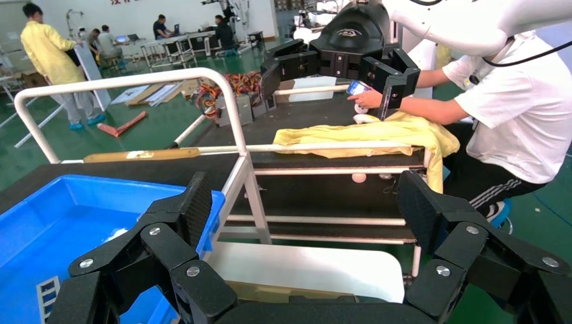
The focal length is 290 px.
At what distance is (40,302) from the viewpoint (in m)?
0.41

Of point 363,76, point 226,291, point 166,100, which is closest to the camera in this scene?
point 226,291

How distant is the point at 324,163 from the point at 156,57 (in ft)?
18.64

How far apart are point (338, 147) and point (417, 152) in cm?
29.3

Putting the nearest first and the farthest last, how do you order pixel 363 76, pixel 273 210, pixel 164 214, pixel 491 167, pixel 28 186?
pixel 164 214
pixel 363 76
pixel 28 186
pixel 491 167
pixel 273 210

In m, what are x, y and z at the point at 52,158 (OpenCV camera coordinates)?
(-0.734, -0.021, 0.913)

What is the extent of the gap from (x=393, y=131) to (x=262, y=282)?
74.2 centimetres

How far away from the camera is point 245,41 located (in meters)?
5.66

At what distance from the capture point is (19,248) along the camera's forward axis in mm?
511

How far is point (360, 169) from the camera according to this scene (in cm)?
111.9

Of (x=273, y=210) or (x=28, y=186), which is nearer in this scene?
(x=28, y=186)

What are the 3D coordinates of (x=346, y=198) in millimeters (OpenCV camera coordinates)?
(306, 167, 1507)

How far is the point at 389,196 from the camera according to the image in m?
1.51

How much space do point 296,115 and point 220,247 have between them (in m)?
0.93

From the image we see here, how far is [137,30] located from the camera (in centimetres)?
564.6

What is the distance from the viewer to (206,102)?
1514 millimetres

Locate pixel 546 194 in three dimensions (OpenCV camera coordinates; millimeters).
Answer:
(1694, 186, 1895)

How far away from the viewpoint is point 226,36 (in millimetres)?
5299

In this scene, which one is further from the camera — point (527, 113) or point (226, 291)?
point (527, 113)

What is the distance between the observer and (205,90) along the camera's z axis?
4.866ft

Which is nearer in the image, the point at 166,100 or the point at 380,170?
the point at 380,170

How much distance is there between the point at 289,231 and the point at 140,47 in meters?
5.67

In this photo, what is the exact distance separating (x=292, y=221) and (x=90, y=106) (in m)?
4.04
